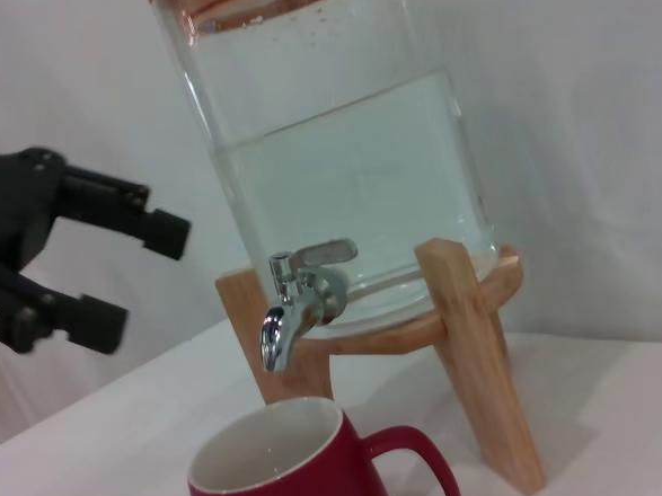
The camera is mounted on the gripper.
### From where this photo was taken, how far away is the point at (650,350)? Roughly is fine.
approx. 47 cm

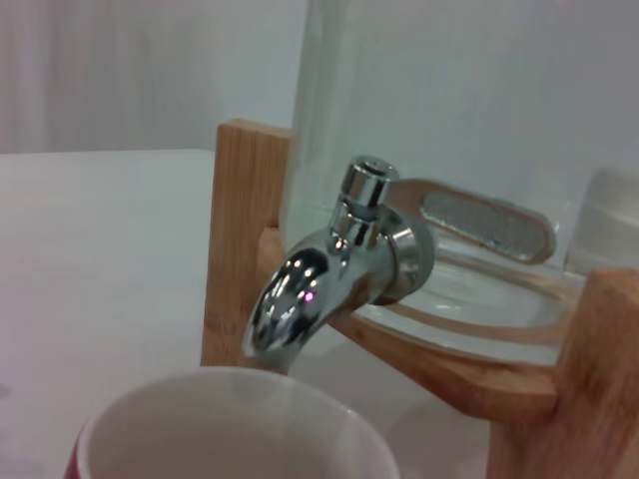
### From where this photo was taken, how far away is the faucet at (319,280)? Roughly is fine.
approx. 16 cm

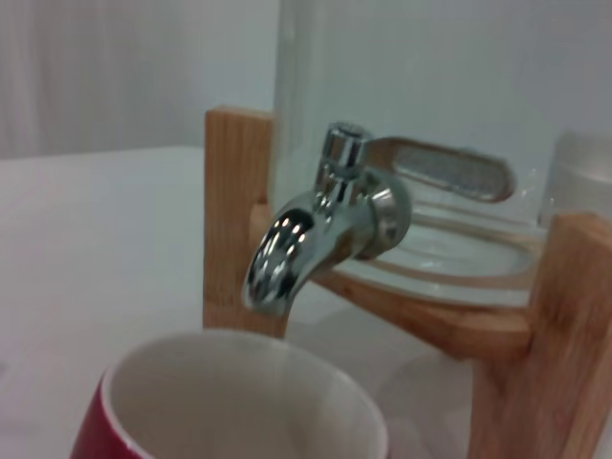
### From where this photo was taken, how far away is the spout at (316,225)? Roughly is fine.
approx. 17 cm

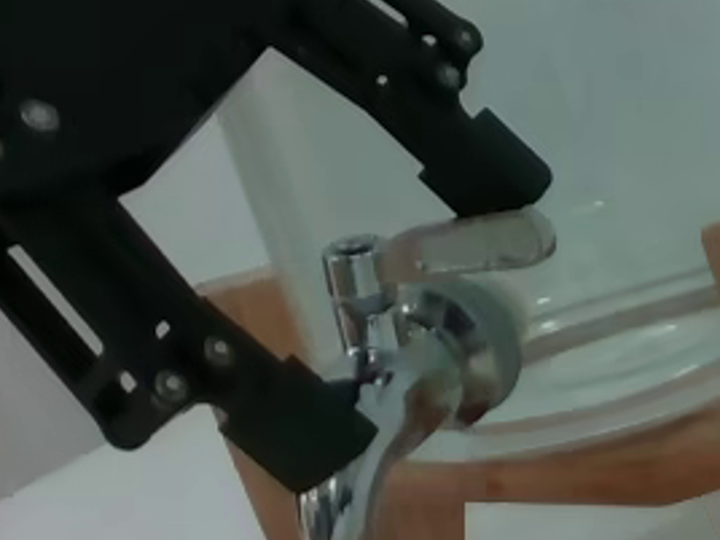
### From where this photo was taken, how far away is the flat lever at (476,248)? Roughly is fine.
approx. 30 cm

